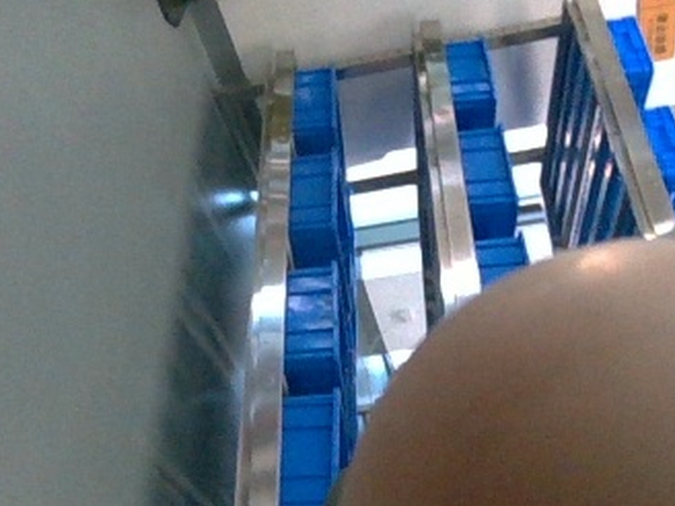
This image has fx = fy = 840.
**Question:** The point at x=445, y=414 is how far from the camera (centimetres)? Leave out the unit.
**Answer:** 7.6

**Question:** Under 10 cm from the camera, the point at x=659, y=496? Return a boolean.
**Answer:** true

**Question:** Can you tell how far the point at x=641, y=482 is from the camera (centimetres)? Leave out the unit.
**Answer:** 6.6

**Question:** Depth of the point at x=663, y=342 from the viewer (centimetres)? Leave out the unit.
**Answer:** 7.4

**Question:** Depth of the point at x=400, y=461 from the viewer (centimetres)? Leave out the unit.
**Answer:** 7.7

